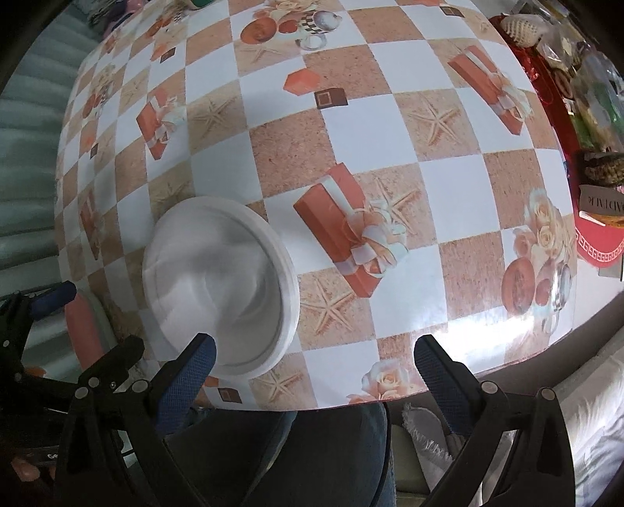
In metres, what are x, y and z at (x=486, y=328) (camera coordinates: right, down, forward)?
(0.157, 0.059, 0.170)

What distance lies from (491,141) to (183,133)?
0.958 feet

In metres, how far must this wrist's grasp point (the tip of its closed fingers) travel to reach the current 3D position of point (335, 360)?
0.09

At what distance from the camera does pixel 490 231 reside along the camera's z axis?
0.16 metres

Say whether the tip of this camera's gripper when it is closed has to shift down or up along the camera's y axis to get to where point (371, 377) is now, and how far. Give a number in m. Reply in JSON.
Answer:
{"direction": "down", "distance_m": 0.065}

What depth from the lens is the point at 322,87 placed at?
166 mm

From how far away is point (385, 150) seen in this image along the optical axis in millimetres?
167

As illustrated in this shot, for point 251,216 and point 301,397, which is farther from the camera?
point 301,397

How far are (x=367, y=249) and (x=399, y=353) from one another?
0.308 feet

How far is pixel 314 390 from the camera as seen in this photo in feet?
0.67

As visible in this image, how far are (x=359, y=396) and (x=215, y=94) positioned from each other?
1.058 feet

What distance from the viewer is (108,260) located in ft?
0.75

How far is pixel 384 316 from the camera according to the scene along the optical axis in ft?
0.61

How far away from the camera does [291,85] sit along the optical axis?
169mm

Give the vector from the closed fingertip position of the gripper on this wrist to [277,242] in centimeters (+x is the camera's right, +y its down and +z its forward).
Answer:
(-2.1, -4.8, 0.6)

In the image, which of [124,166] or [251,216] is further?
[124,166]

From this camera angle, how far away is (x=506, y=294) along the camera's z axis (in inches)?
6.39

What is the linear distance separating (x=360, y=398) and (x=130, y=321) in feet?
0.93

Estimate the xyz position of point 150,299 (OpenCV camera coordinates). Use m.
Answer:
(-0.134, 0.029, 0.164)

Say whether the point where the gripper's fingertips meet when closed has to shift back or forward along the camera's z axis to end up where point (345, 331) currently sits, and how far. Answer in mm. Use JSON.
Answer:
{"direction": "forward", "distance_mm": 64}

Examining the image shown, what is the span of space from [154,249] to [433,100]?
0.26 m

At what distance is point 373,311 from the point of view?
0.615ft

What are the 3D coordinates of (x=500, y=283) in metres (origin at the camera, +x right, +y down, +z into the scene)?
(0.164, 0.017, 0.163)

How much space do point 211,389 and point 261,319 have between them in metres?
0.13
